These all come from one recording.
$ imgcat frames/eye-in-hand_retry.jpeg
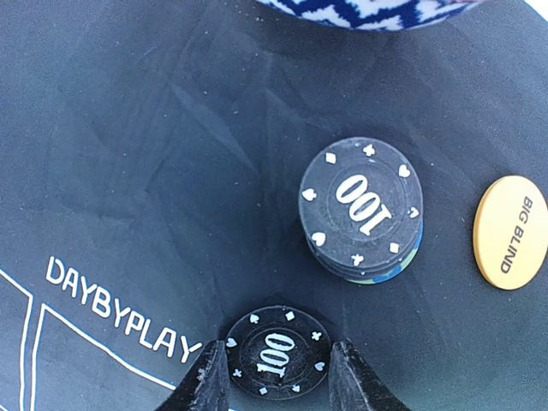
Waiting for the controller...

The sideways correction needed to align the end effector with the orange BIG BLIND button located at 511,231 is 96 millimetres to the right.
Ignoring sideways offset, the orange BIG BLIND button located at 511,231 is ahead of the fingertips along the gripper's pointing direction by 17 millimetres.
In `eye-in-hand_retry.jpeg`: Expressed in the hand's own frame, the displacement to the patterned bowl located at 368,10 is 21 millimetres to the right, 104 millimetres up and 8 millimetres forward.
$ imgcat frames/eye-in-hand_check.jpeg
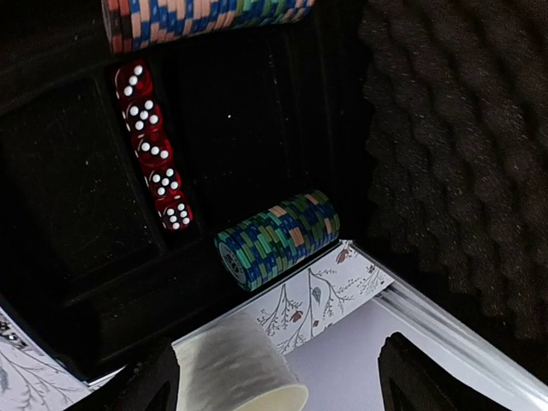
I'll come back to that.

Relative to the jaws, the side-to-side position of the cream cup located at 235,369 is 23 millimetres to the left.
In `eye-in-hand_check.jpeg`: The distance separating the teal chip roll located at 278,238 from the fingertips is 74 millimetres.
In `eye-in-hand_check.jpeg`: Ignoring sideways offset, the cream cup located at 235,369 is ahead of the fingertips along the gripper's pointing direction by 28 millimetres.
